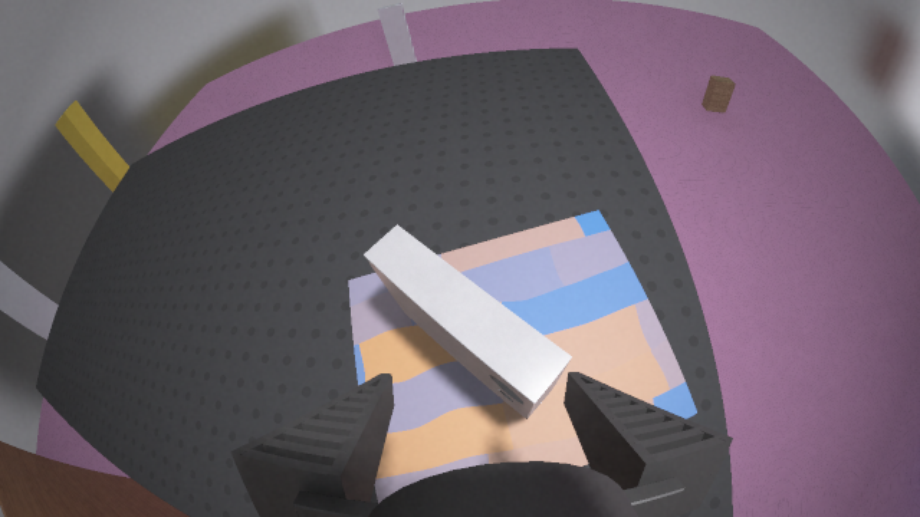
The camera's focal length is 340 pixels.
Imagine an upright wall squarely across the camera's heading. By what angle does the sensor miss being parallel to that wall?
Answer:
57 degrees
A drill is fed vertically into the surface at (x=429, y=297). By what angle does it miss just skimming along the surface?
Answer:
90 degrees
